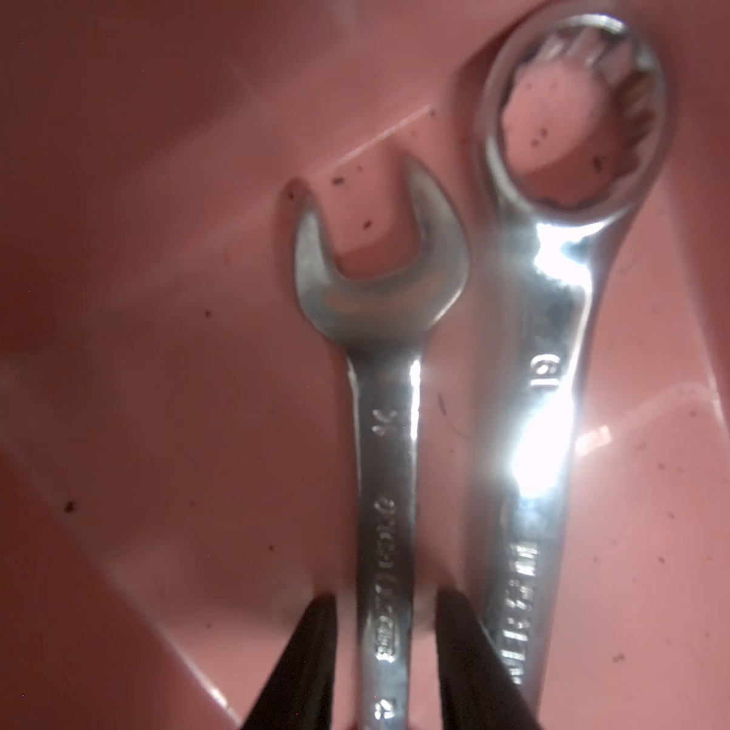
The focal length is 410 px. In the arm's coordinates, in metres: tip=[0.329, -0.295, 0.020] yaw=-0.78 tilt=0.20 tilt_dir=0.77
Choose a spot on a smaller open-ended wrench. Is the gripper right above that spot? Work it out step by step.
Smaller open-ended wrench: pixel (380, 315)
Spot straight below the gripper: (393, 599)
Gap right in the picture ≈ -0.002 m
Gap up in the picture ≈ 0.064 m
Picture right, in the arm's axes = (cos(yaw), sin(yaw)) = (cos(-0.78), sin(-0.78)) = (0.711, -0.703)
Picture up, in the arm's axes = (-sin(yaw), cos(yaw)) = (0.703, 0.711)
Move = gap right * picture right + gap up * picture up = -0.002 * (0.711, -0.703) + 0.064 * (0.703, 0.711) = (0.044, 0.047) m
Goal = tip + move = (0.329, -0.295) + (0.044, 0.047) = (0.373, -0.248) m
Distance to move = sqrt(0.044^2 + 0.047^2) = 0.064 m
Lined up (within 0.02 m)? 0.064 >= 0.02, so no
